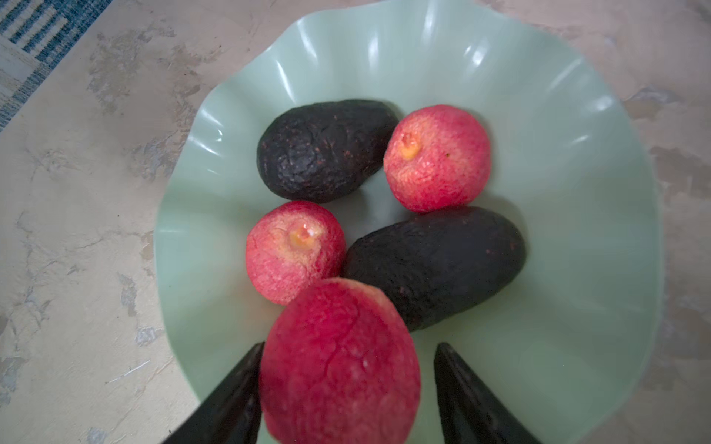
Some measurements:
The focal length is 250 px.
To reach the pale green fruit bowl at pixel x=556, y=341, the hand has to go right.
